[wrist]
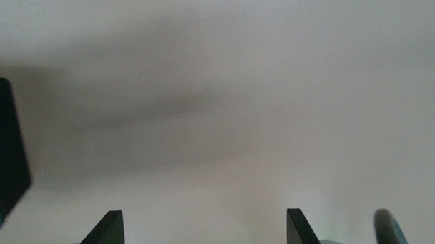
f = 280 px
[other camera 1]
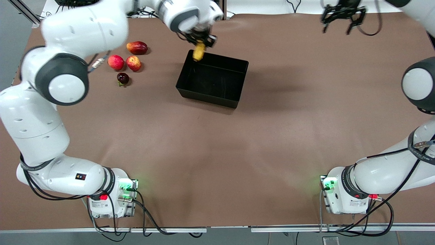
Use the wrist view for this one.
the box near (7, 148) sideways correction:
Left 13 inches.
